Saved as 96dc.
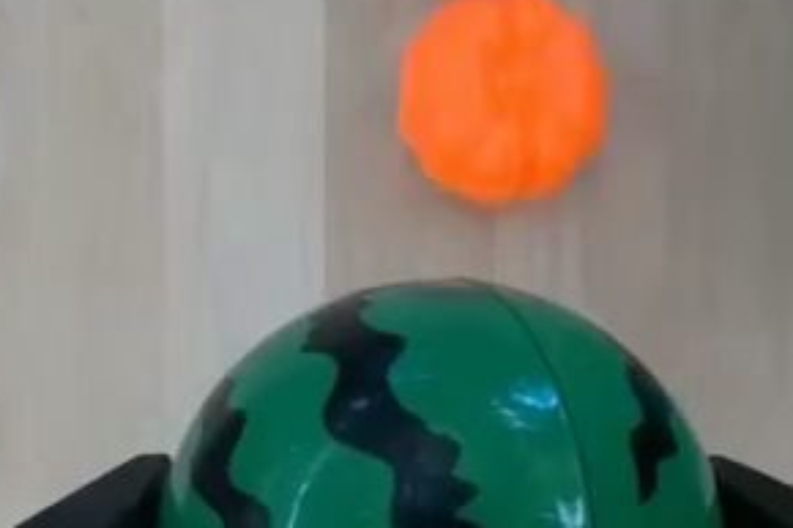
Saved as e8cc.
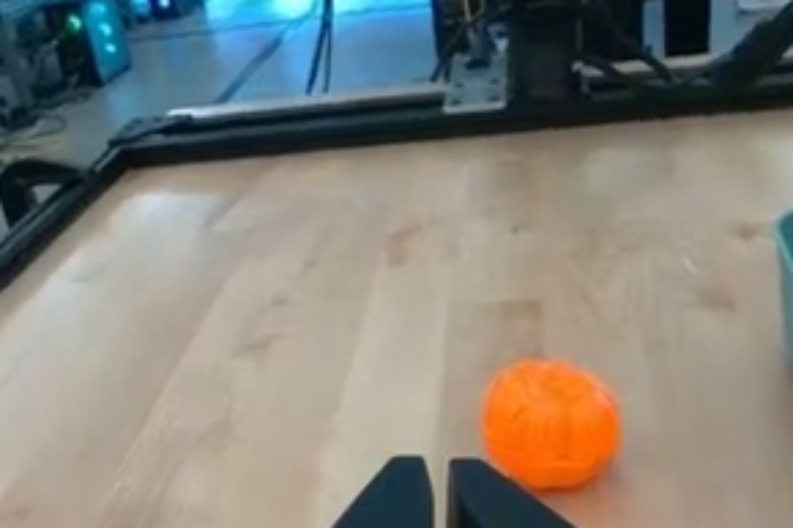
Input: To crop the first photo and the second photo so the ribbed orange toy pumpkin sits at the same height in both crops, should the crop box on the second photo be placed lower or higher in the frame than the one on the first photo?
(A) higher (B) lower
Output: (B) lower
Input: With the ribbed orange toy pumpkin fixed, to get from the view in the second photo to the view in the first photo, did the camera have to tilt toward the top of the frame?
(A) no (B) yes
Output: (A) no
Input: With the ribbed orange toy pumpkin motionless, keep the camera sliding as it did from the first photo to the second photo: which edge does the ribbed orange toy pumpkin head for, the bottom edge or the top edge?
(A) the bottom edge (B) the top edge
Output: (A) the bottom edge
